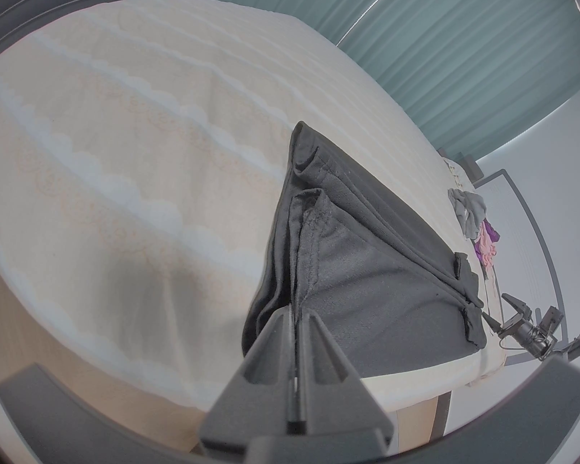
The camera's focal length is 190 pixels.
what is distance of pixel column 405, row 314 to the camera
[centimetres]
about 17 centimetres

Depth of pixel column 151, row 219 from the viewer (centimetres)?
about 9 centimetres

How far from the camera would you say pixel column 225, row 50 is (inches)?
about 7 inches

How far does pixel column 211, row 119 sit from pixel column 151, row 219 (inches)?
about 4 inches

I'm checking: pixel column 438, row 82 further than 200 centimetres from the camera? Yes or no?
no

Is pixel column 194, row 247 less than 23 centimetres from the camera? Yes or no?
yes

